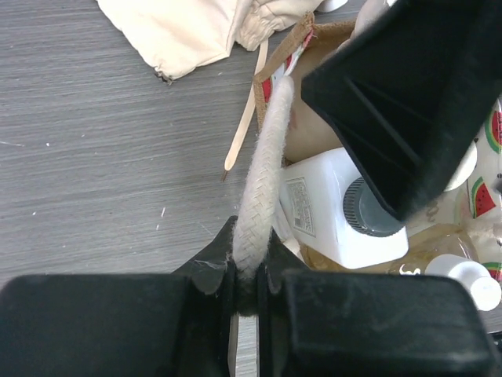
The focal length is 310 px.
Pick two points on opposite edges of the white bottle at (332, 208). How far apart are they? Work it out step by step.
True size ≈ 8.3 cm
Endpoints: (297, 162), (374, 264)
Size in the image = √((374 - 297)² + (264 - 162)²) = 128 px
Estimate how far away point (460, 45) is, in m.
0.07
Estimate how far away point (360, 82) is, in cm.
10.7
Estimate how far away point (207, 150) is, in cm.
33.5
